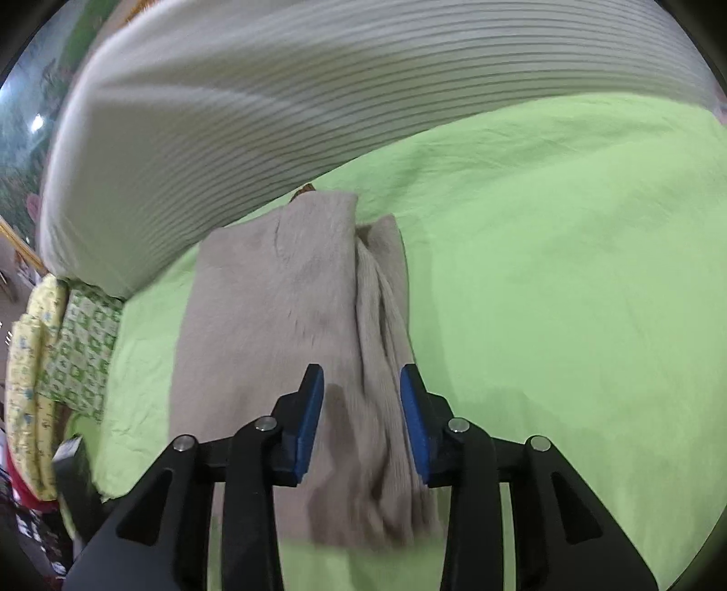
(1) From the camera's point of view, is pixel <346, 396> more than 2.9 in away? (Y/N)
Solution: Y
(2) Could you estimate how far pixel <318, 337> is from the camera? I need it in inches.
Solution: 6.8 in
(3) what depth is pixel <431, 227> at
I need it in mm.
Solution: 214 mm
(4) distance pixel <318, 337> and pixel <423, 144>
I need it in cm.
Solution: 19.6 cm
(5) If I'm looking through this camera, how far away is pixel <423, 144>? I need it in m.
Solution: 0.228 m
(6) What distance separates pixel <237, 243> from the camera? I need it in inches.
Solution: 10.6 in
